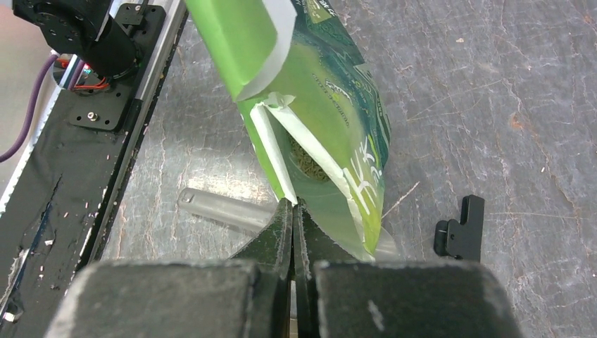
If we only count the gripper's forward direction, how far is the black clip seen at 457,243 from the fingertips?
1.9 in.

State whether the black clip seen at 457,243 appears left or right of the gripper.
Right.

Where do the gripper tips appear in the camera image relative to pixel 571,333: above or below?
Above.

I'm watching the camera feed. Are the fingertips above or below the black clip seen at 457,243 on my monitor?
Above.

